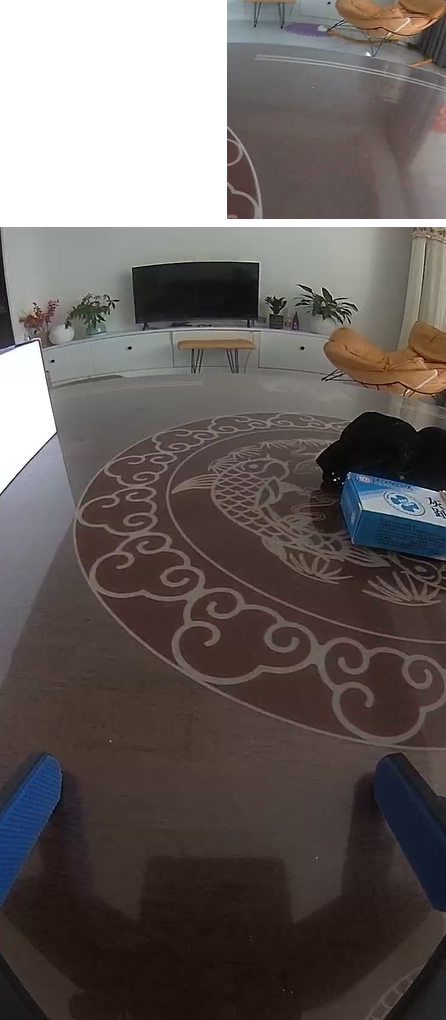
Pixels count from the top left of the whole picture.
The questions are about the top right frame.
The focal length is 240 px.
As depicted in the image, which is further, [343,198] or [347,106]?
[347,106]

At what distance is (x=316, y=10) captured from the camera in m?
2.443

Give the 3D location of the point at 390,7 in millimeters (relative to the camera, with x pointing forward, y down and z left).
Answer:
(1710, -792, -440)

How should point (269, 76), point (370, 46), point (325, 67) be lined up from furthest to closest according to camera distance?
point (370, 46) > point (325, 67) > point (269, 76)

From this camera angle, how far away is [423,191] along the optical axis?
19.3 centimetres

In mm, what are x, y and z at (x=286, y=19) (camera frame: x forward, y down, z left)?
(2470, -1006, 487)

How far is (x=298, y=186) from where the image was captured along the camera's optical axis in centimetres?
17.0

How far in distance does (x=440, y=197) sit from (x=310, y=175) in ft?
0.392

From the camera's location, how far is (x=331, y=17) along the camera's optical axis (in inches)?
98.50

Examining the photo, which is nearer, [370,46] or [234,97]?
[234,97]

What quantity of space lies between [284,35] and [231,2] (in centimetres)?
86.6

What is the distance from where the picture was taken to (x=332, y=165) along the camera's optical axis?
19.6 cm

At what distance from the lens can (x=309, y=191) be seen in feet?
0.554

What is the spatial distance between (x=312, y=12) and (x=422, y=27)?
3.896 ft

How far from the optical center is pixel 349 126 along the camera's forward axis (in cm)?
24.6

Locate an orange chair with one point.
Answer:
[391, 13]

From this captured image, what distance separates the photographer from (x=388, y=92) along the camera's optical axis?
33.1 cm

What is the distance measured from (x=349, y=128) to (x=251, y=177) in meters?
0.112
